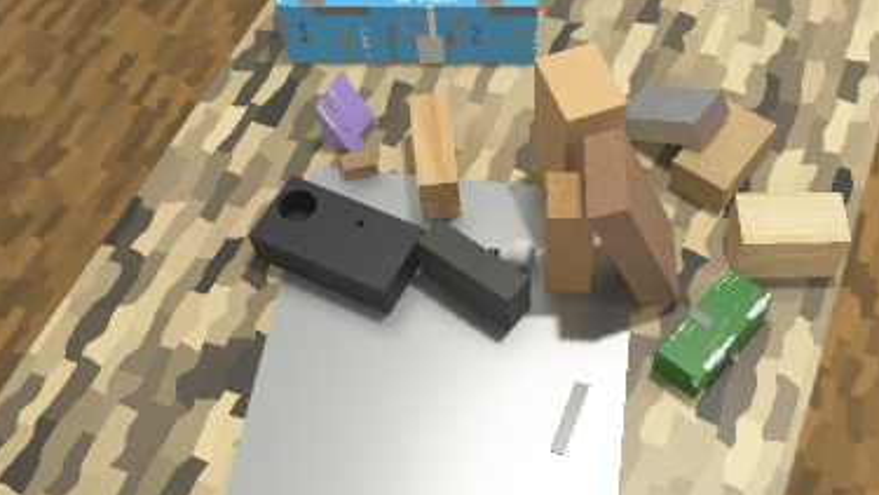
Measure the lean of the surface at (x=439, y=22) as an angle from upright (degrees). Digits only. 0
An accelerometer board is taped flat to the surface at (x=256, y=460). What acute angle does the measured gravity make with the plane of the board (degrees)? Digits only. 90
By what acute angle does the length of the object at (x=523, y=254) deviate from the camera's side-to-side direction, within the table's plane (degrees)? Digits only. 3
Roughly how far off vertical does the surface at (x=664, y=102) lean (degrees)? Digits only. 59
